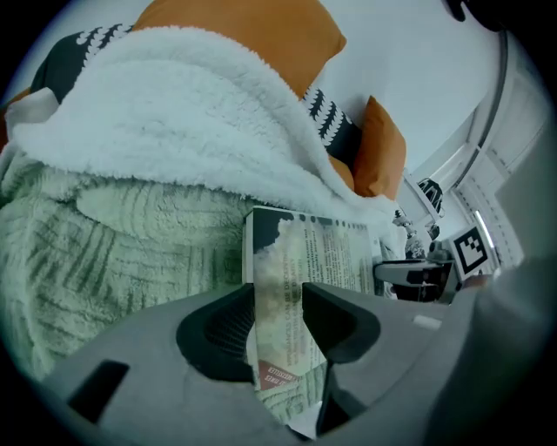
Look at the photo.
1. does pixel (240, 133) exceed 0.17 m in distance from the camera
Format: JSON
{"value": false}
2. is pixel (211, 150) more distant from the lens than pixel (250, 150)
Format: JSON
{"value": false}
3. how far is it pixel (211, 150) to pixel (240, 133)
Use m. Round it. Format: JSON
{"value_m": 0.04}
